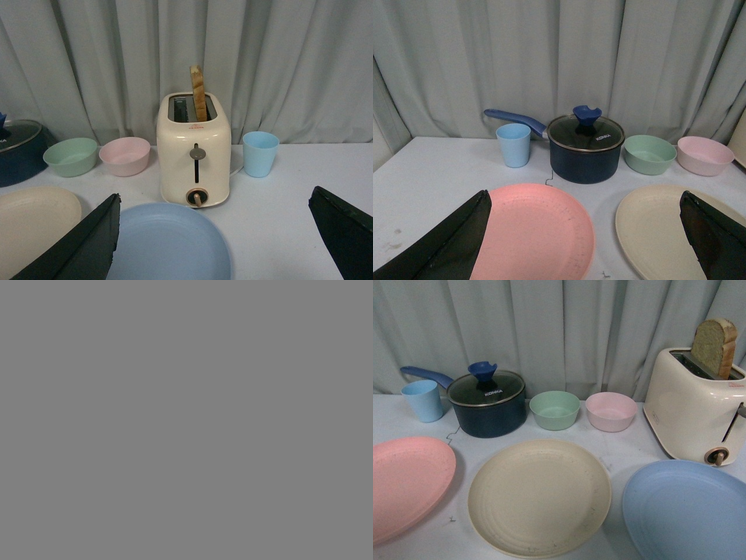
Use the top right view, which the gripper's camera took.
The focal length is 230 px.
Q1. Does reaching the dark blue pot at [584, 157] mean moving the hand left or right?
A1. Right.

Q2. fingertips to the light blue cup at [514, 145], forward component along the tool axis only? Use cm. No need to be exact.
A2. Roughly 35 cm.

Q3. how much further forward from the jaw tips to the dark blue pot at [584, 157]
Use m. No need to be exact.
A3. Roughly 0.30 m.

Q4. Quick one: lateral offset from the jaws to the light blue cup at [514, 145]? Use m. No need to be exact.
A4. Left by 0.10 m.

